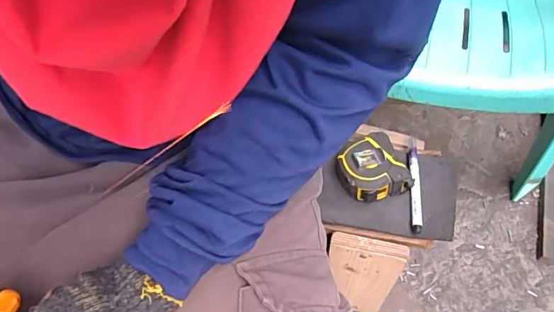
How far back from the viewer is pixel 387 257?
48.3 centimetres

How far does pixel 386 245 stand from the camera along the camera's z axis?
0.486m

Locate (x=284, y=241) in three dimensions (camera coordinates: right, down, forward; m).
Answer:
(0.007, 0.063, 0.308)

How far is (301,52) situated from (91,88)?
12.7 centimetres

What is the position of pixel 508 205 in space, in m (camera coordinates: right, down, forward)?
(0.474, 0.099, 0.796)

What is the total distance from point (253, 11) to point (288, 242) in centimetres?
16.5

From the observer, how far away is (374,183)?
48.0cm

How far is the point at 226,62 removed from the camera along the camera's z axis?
0.255 metres

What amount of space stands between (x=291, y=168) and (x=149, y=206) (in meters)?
0.100

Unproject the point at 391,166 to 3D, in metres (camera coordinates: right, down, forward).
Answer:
(0.137, 0.012, 0.488)

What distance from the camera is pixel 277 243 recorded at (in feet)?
1.001

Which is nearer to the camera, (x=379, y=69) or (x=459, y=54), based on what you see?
(x=379, y=69)

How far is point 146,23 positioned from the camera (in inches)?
7.16

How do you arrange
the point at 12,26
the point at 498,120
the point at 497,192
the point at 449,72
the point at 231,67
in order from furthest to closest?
the point at 498,120 → the point at 497,192 → the point at 449,72 → the point at 231,67 → the point at 12,26

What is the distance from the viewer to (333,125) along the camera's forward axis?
281 millimetres

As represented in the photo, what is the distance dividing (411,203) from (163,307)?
317mm

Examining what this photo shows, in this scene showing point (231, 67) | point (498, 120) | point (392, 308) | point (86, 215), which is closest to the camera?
point (231, 67)

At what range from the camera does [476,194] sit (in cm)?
81.6

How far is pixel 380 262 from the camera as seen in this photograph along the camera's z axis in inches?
19.65

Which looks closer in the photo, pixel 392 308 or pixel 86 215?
pixel 86 215

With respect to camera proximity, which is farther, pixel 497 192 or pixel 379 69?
pixel 497 192

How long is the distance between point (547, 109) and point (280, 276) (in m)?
0.446

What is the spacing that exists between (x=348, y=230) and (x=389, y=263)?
0.066 meters
